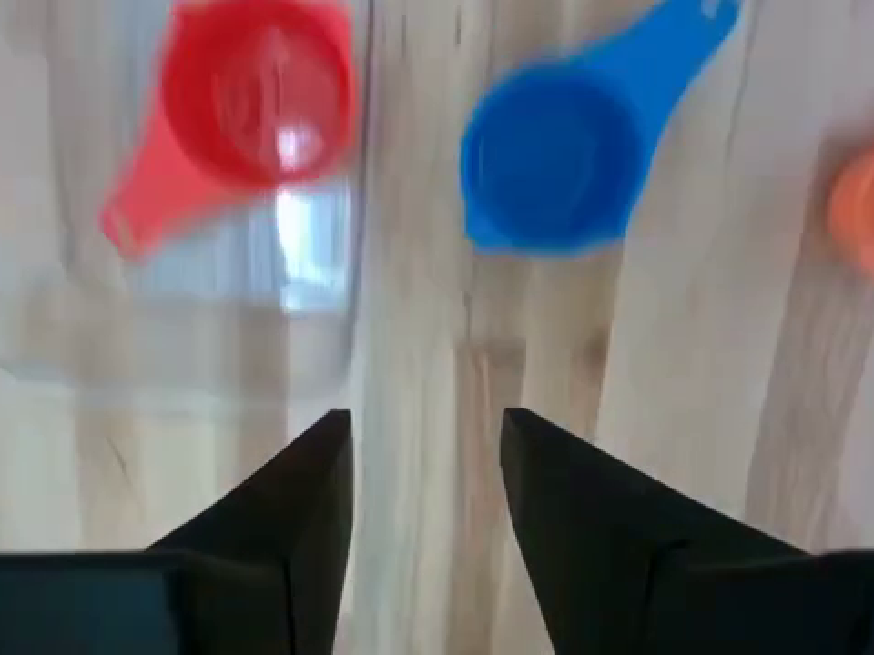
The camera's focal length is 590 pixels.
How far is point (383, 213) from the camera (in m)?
0.310
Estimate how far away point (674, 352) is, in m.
0.316
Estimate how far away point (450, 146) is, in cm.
30.0
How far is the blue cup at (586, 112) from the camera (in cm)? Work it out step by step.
True span ≈ 6.9 cm
Endpoints: (512, 73), (655, 149)
Span in pixels = sqrt((655 - 512)^2 + (149 - 73)^2) = 162 px
Distance = focal length * true span / span in pixels = 590 * 6.9 / 162 = 25.1 cm
